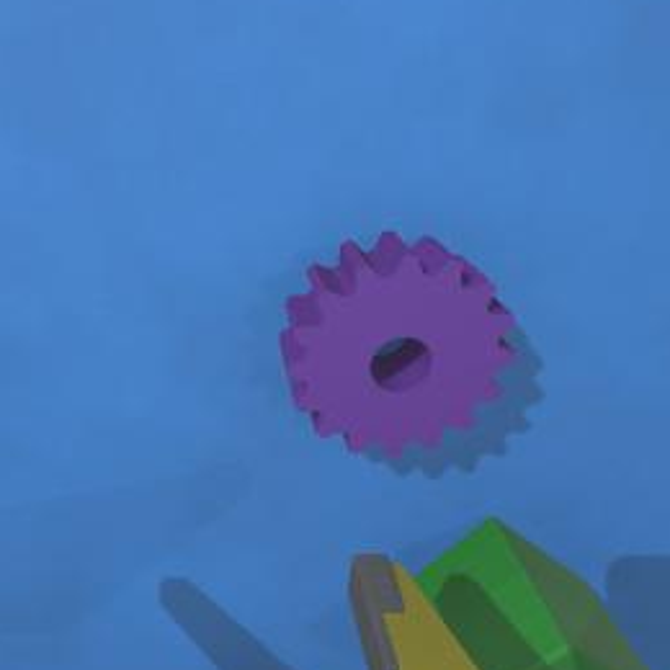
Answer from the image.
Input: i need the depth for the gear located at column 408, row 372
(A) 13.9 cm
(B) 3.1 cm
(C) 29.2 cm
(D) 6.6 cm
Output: (A)
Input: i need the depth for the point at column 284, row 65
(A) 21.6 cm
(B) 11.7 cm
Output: (B)
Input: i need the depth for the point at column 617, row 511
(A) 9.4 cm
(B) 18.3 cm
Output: (B)
